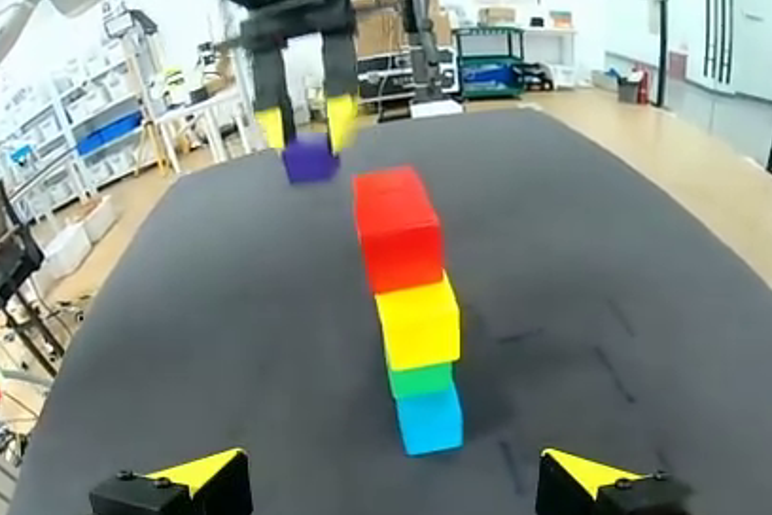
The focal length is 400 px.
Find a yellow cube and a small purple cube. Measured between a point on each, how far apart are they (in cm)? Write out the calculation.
Yellow cube: at (419, 319), depth ≈ 15.4 cm
Small purple cube: at (309, 159), depth ≈ 24.8 cm
Offset across the image ≈ 12.6 cm
Depth offset = 24.8 - 15.4 = 9.4 cm
Distance = sqrt(offset across the image^2 + depth offset^2) = sqrt(12.6^2 + 9.4^2) = 15.7 cm
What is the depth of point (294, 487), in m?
0.195
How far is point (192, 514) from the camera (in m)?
0.067
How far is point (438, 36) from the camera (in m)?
3.095
